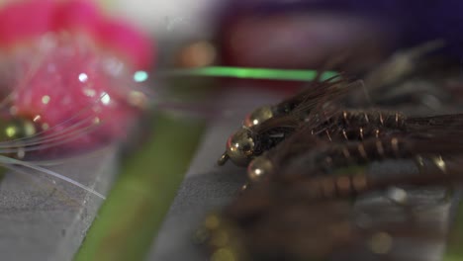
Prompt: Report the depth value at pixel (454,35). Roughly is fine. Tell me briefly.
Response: Looks like 0.10 meters.

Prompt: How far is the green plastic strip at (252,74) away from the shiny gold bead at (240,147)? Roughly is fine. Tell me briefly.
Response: About 0.02 meters.

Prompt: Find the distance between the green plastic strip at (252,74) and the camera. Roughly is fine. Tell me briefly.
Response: Somewhere near 0.10 meters.

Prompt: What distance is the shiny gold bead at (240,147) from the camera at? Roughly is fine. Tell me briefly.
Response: 0.08 meters from the camera.

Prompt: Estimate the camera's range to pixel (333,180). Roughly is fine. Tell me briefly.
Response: Depth: 0.08 meters.

